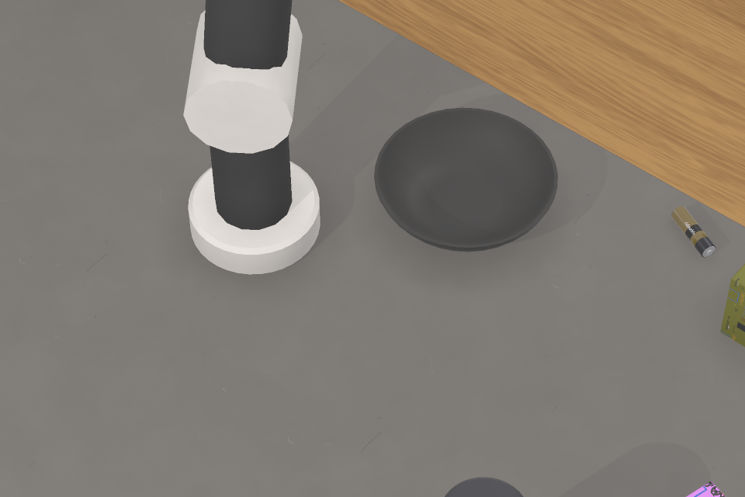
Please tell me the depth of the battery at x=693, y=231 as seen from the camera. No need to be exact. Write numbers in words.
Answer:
One hundred eighty-four centimetres
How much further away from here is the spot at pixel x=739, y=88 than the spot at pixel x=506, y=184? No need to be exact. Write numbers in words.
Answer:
One hundred six centimetres
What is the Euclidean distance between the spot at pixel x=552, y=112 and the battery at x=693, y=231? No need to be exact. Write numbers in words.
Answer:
One hundred nine centimetres
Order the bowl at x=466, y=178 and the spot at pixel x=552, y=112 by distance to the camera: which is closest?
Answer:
The bowl at x=466, y=178
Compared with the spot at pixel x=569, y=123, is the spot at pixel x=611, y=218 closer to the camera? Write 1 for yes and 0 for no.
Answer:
1
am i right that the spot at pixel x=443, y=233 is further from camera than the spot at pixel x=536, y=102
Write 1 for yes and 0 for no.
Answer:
0
